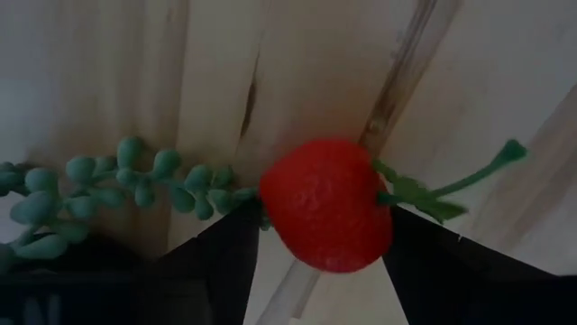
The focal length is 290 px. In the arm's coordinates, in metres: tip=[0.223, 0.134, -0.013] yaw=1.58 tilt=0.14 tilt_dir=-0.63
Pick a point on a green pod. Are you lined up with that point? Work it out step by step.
Green pod: at (32, 211)
Going straight down, the gripper lands at: (317, 216)
Gap right in the image ≈ -0.101 m
Gap up in the image ≈ 0.006 m
Image right, in the arm's axes = (cos(yaw), sin(yaw)) = (cos(1.58), sin(1.58)) = (-0.009, 1.000)
Image up, in the arm's axes = (-sin(yaw), cos(yaw)) = (-1.000, -0.009)
Move = gap right * image right + gap up * image up = -0.101 * (-0.009, 1.000) + 0.006 * (-1.000, -0.009) = (-0.005, -0.101) m
Goal = tip + move = (0.223, 0.134) + (-0.005, -0.101) = (0.218, 0.033) m
Distance to move = sqrt((-0.005)^2 + (-0.101)^2) = 0.101 m
Lined up (within 0.02 m)? 0.101 >= 0.02, so no
